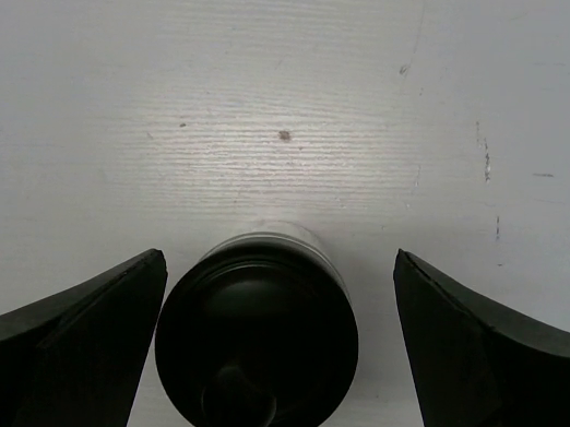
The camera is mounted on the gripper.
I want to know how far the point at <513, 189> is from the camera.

Roughly 230 millimetres.

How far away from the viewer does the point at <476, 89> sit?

Roughly 229 millimetres.

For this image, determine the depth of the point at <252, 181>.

Roughly 234 millimetres.

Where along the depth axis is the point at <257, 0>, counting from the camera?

Roughly 231 millimetres.

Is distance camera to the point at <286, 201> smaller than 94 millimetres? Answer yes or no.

No.

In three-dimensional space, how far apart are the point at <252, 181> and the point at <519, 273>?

Roughly 155 millimetres.

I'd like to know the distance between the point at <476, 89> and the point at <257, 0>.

Roughly 129 millimetres.

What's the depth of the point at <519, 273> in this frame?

Roughly 231 millimetres.

